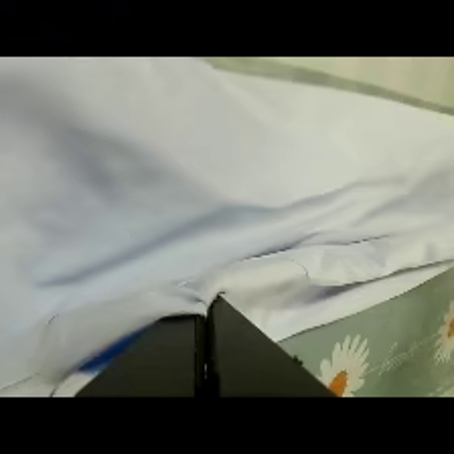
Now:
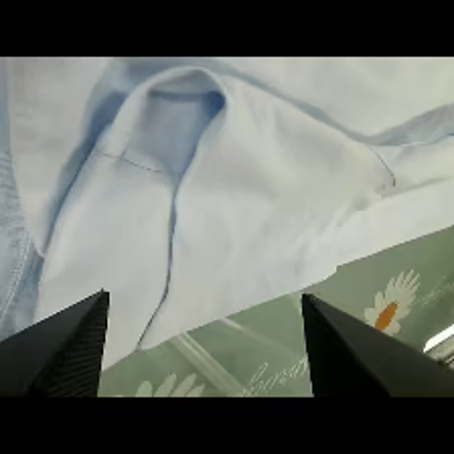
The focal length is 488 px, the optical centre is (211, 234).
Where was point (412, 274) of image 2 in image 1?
[359, 339]
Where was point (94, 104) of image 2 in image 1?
out of view
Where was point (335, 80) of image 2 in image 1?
[237, 133]
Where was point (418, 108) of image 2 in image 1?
[333, 165]
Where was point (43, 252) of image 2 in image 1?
out of view
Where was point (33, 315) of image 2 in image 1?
out of view
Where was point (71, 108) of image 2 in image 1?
out of view
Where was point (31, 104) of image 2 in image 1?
out of view
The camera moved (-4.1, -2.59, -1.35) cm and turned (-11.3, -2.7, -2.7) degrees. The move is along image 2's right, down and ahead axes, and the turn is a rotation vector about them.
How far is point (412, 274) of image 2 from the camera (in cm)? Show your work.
In image 1: (359, 339)
Lens distortion: small
Corrected for the turn = (359, 339) rotated by (11.3, 2.7, 2.7) degrees = (378, 249)
Parallax in x = 378 - 412 = -34 px
Pixels from centre = 378 - 211 = 167 px
Depth = (focal length · move right - pixels from centre · move ahead) / parallax = (488 · (-4.1) - 167 · (-1.35)) / (-34) = (-2000.8 - (-225.45)) / (-34) = -1775.35 / (-34) = 52.2 cm
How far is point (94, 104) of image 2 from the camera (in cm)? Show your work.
In image 1: out of view, so can't triangulate
Depth ≈ 20.5 cm
